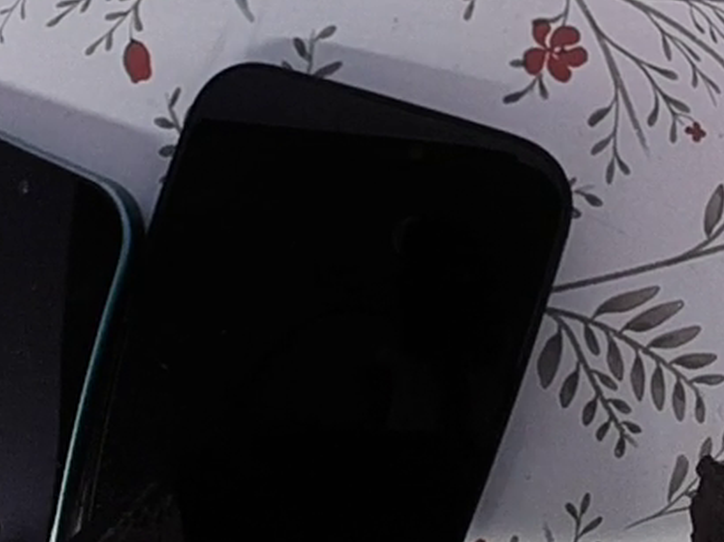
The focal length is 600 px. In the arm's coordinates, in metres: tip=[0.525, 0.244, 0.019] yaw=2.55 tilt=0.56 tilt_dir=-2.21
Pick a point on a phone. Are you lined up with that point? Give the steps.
Phone: at (354, 246)
Where the gripper would land: (437, 508)
Error right in the picture ≈ -0.013 m
Error up in the picture ≈ 0.047 m
Picture right, in the arm's axes = (cos(yaw), sin(yaw)) = (cos(2.55), sin(2.55)) = (-0.830, 0.558)
Picture up, in the arm's axes = (-sin(yaw), cos(yaw)) = (-0.558, -0.830)
Move = error right × picture right + error up × picture up = -0.013 × (-0.830, 0.558) + 0.047 × (-0.558, -0.830) = (-0.015, -0.046) m
New position = tip + move = (0.525, 0.244) + (-0.015, -0.046) = (0.510, 0.198) m
Length of the move = √((-0.015)² + (-0.046)²) = 0.048 m
Lined up (within 0.02 m)? 0.048 ≥ 0.02, so no
